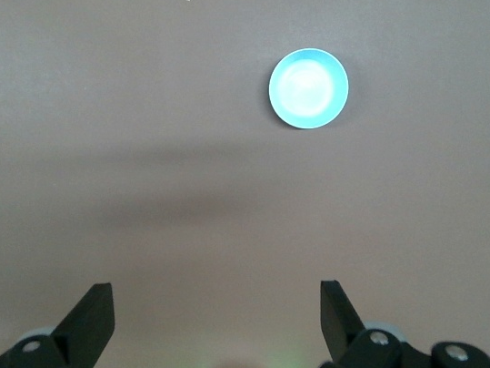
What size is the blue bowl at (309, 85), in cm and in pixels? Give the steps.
Real size ~ 12.5 cm
Edges: (308, 48), (308, 127)
Size in pixels = 127 - 48 = 79 px
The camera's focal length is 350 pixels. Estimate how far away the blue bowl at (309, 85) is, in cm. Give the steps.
Depth = focal length * real size / size in pixels = 350 * 12.5 / 79 = 55.4 cm
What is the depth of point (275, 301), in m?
0.651
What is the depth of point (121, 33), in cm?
57.6
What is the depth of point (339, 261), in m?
0.630
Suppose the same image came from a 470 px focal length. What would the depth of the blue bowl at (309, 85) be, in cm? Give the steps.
Depth = focal length * real size / size in pixels = 470 * 12.5 / 79 = 74.4 cm
